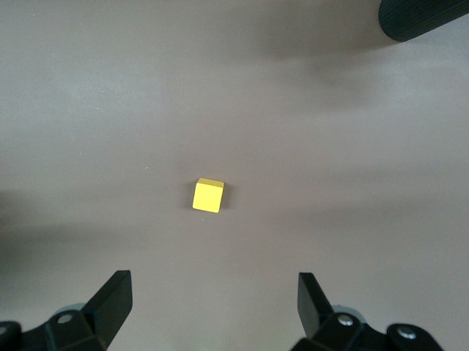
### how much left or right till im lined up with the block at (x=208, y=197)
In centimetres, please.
That's 3.7 cm to the left.

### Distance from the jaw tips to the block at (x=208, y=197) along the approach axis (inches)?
Roughly 14.2 in.

